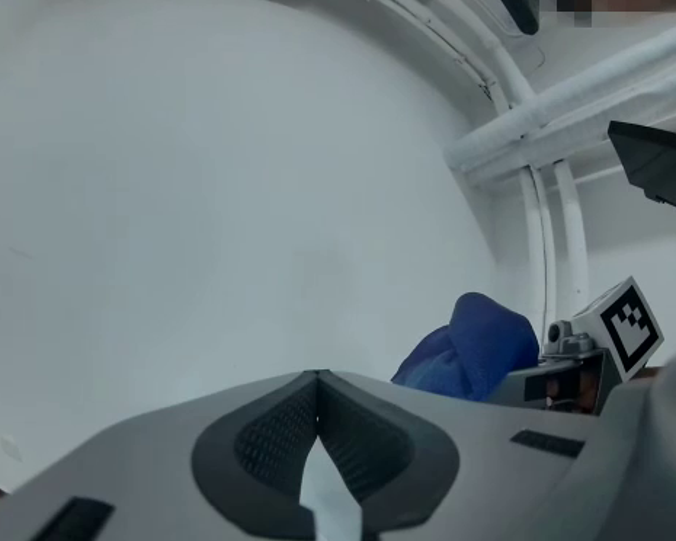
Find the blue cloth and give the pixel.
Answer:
(476, 342)

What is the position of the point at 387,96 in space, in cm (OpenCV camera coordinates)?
(26.2, -85.3, 90.3)

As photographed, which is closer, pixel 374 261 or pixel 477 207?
pixel 374 261

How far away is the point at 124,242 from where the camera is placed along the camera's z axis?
403 mm

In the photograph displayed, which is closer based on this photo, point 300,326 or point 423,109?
point 300,326

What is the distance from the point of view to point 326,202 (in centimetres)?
68.4

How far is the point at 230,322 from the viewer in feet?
1.711

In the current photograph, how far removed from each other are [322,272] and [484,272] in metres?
0.995

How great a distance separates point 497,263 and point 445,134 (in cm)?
84.1

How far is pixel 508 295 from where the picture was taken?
1.197 m

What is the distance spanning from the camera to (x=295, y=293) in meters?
0.613

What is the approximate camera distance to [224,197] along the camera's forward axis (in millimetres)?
536

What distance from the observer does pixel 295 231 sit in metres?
0.628

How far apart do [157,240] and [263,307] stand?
13.08 inches

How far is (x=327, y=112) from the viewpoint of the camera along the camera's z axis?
72.4 cm

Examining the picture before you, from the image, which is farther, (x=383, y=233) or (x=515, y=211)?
(x=515, y=211)

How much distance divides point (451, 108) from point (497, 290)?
1.228 m

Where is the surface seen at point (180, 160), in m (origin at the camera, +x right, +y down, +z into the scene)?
(-0.433, -0.307, 0.480)
